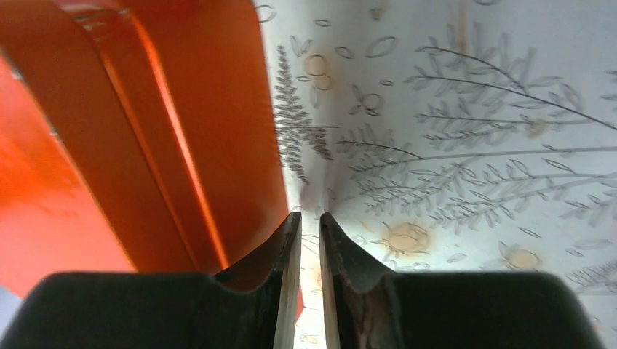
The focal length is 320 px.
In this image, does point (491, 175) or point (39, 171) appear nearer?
point (39, 171)

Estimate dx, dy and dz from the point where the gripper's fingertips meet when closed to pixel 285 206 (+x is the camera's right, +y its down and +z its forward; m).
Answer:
(-0.012, -0.005, 0.000)

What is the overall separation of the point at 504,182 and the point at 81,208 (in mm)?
132

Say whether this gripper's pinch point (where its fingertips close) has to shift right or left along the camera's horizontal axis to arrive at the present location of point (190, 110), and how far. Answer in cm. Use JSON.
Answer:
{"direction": "left", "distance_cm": 3.6}

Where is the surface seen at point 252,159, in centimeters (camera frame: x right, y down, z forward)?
(-2.3, -0.7, 12.5)

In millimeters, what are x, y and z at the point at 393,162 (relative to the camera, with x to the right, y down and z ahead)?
(32, -6, 122)

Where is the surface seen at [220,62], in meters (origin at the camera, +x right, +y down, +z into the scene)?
(-0.029, -0.037, 0.101)

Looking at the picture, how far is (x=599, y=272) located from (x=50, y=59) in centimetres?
17.4

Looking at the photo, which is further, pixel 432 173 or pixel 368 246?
pixel 368 246

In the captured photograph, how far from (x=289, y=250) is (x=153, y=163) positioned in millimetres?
47

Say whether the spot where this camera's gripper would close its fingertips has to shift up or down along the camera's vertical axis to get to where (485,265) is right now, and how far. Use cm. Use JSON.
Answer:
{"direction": "down", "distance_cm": 1.8}

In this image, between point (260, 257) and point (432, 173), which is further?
point (432, 173)

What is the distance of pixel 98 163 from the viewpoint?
0.077 meters

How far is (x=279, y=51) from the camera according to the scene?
0.384 feet

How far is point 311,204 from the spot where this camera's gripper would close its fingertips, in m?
0.007

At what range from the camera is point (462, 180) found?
114 mm

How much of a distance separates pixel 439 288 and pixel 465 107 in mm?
84

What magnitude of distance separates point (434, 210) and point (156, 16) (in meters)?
0.114

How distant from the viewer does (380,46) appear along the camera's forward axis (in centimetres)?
10.1

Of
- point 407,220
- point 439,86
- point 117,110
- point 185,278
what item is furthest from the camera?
point 407,220

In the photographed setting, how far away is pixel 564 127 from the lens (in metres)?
0.092

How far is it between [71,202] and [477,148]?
125 mm

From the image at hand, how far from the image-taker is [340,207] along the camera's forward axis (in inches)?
5.77

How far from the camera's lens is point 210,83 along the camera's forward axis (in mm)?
99

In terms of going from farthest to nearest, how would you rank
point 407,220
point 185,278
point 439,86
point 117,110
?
point 407,220
point 439,86
point 117,110
point 185,278

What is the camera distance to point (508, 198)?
111 mm

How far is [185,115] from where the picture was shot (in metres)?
0.094
